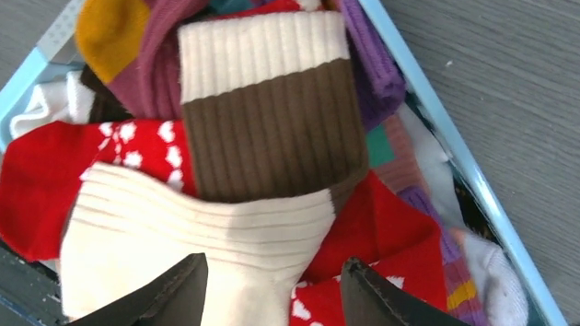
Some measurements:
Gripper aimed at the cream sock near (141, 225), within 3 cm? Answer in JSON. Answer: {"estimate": false}
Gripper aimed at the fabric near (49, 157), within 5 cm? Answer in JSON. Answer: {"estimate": false}
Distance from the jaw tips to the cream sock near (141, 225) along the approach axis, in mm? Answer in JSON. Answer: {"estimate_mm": 37}
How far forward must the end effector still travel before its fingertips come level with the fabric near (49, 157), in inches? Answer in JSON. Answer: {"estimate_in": 3.4}
